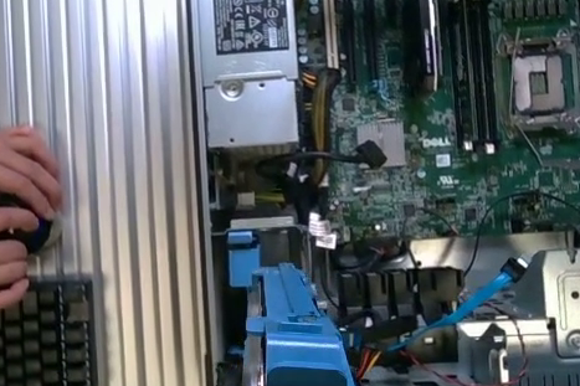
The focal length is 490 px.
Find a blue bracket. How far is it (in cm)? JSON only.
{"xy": [242, 241], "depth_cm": 34.2}
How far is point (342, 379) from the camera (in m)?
0.10
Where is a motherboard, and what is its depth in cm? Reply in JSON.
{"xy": [529, 107], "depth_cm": 47.0}
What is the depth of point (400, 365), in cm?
39.1
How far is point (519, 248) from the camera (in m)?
0.48
